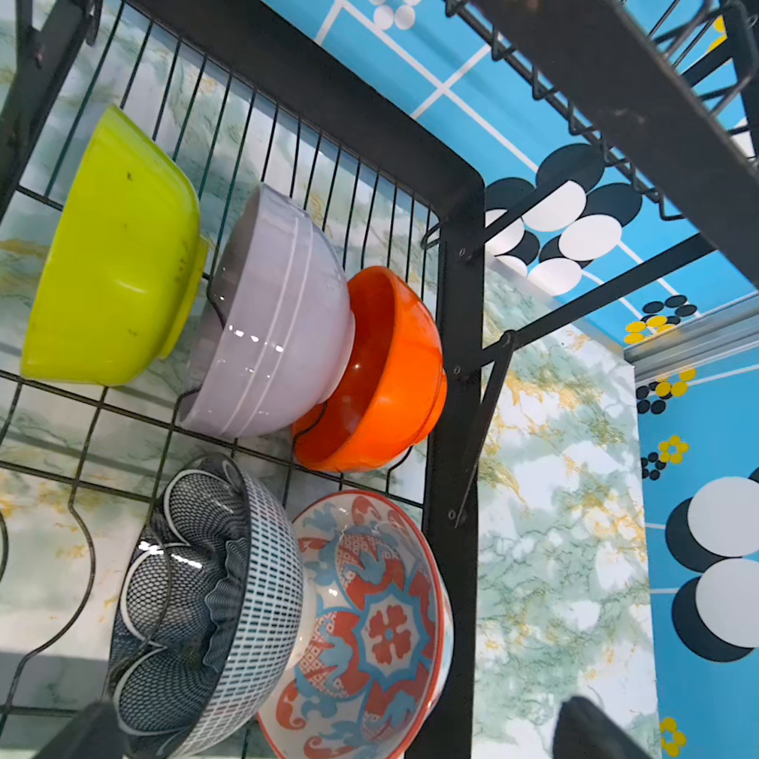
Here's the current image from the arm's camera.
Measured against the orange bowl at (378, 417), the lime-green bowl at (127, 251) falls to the left in the image.
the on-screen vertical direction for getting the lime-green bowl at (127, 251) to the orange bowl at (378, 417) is down
